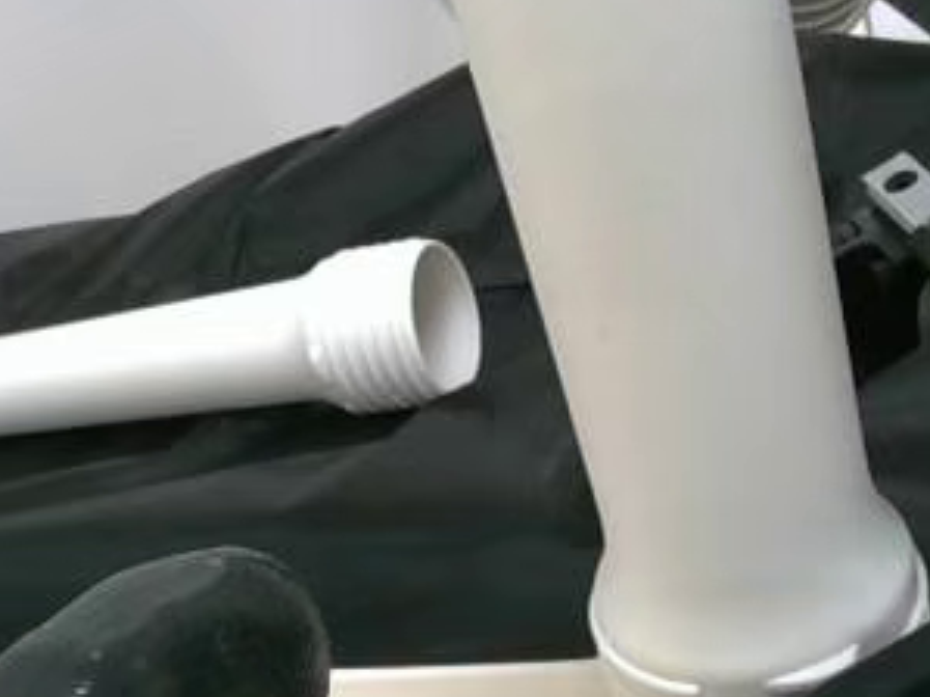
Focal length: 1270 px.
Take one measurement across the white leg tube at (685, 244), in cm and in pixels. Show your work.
Physical size ~ 3.9 cm
Endpoints: (537, 280), (821, 212)
Apparent size = sqrt((821 - 537)**2 + (280 - 212)**2) = 292 px
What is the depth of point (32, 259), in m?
0.584
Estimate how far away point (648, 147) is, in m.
0.153
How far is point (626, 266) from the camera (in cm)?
16.1
